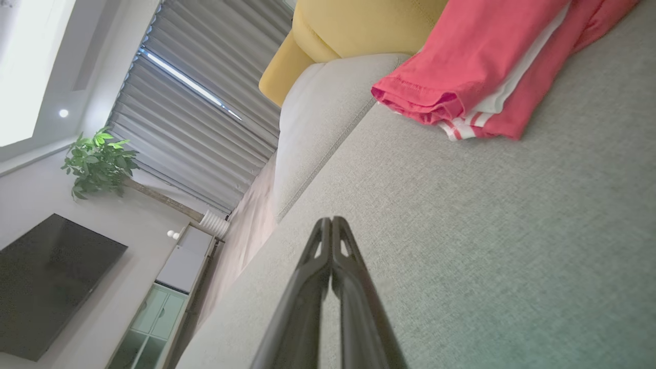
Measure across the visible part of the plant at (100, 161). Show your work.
True size: about 74.8 cm
Endpoints: (79, 198), (114, 140)
Apparent size = sqrt((114 - 79)^2 + (198 - 140)^2) = 68 px
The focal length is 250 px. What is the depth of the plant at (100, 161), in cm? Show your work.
Distance = focal length * true size / apparent size = 250 * 74.8 / 68 = 275.0 cm
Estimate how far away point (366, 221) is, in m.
0.240
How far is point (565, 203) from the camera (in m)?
0.126
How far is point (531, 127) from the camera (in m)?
0.159
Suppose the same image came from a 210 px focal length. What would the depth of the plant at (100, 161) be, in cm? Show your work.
Distance = focal length * true size / apparent size = 210 * 74.8 / 68 = 231.0 cm
